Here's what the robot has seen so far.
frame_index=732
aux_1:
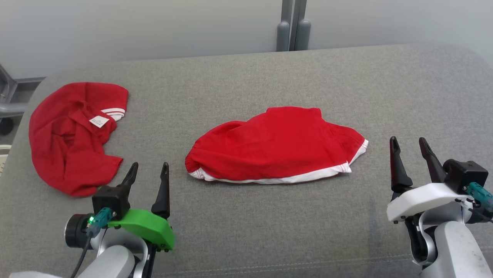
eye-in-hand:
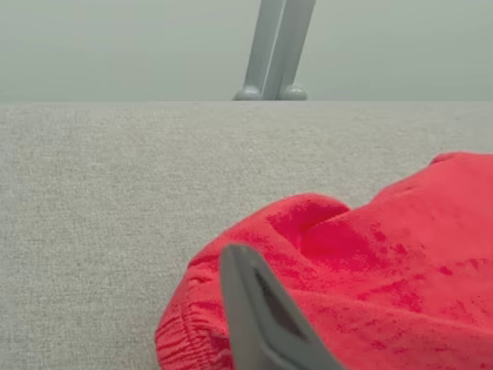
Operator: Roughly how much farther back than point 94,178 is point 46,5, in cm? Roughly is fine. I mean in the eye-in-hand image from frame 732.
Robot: That's about 34 centimeters.
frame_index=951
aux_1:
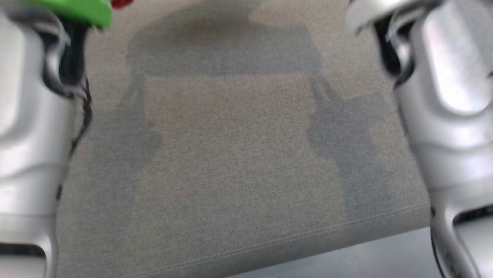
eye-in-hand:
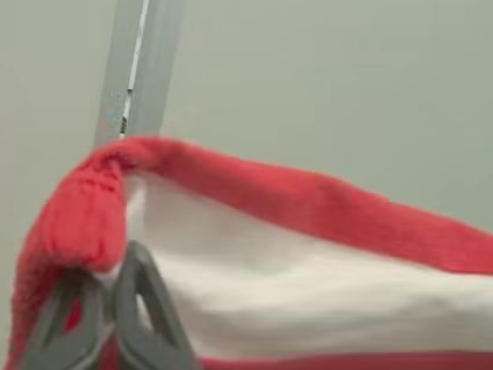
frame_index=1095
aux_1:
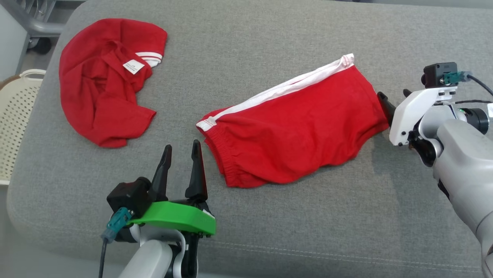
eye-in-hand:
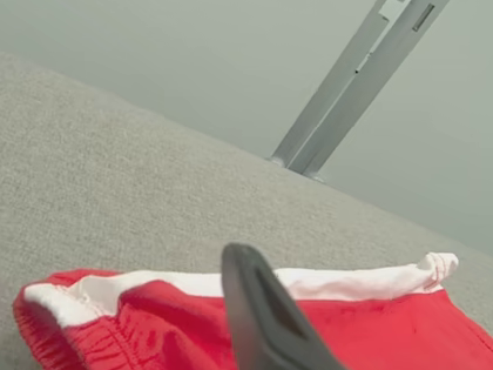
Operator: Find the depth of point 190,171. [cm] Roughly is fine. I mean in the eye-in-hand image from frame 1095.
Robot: I'd say 40 centimeters.
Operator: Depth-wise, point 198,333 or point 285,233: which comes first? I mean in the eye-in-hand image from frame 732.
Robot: Point 198,333 is closer to the camera.
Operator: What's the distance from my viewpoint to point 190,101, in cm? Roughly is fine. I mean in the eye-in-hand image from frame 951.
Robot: 65 centimeters, roughly.
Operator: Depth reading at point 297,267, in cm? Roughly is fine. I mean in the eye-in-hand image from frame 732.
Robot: 24 centimeters or so.
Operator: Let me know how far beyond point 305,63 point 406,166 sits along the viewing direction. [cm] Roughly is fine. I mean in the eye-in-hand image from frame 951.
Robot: It's 14 centimeters deeper.
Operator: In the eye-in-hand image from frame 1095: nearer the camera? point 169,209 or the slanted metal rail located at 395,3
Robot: Point 169,209 is the nearer one.
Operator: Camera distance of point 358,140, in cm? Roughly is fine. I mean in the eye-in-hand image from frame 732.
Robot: Depth: 46 centimeters.
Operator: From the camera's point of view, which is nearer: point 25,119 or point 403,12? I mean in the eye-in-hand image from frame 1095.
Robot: Point 25,119 is closest.
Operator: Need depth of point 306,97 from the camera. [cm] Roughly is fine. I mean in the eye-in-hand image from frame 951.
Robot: 75 centimeters, roughly.
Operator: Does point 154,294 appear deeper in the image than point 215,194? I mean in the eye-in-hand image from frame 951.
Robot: nope
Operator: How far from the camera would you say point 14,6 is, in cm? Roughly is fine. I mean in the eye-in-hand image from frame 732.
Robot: I'd estimate 67 centimeters.
